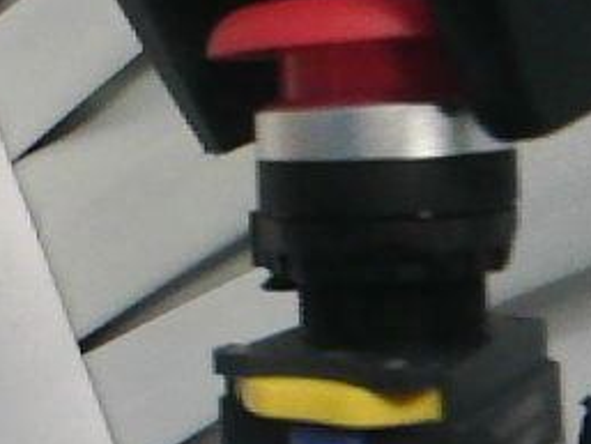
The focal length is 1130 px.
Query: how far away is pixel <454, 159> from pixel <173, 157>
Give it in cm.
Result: roughly 48.9 centimetres
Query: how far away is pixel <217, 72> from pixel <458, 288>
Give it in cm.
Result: roughly 4.0 centimetres
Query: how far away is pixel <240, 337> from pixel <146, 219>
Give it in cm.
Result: roughly 8.9 centimetres
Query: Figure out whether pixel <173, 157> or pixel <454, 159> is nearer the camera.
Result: pixel <454, 159>
